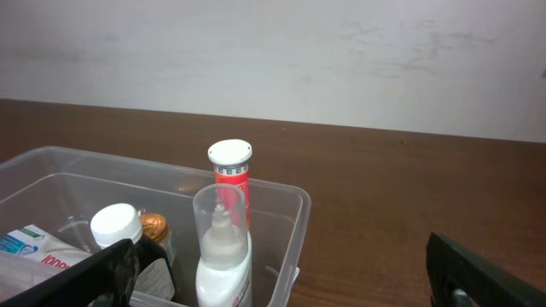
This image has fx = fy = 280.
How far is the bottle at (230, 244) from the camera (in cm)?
17.6
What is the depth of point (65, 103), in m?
0.74
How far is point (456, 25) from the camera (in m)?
0.48
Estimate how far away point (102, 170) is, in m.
0.31
